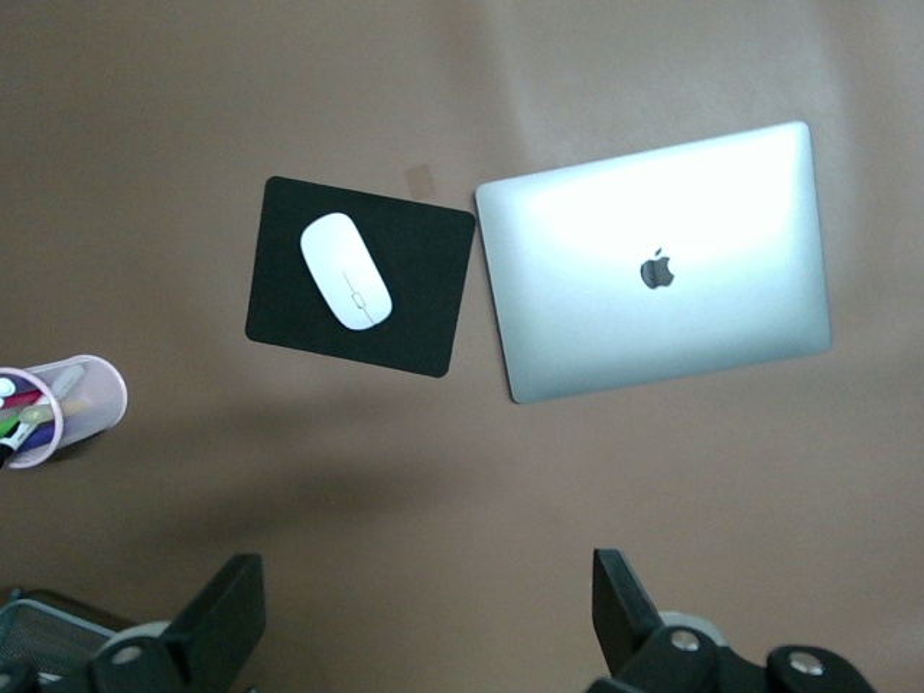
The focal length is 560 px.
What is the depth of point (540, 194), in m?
0.514
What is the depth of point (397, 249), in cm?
53.2
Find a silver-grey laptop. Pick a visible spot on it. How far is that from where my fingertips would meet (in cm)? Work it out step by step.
Where the fingertips would meet: at (431, 564), depth ~ 16.4 cm
Silver-grey laptop: at (666, 263), depth ~ 51.5 cm
Forward = object depth - fingertip depth = 51.5 - 16.4 = 35.1 cm
Right of the fingertips ~ 19.5 cm
Down from the fingertips ~ -14.5 cm
Distance = sqrt(forward**2 + right**2 + down**2) = sqrt(35.1**2 + 19.5**2 + (-14.5)**2) = 42.7 cm
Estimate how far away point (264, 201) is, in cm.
53.3
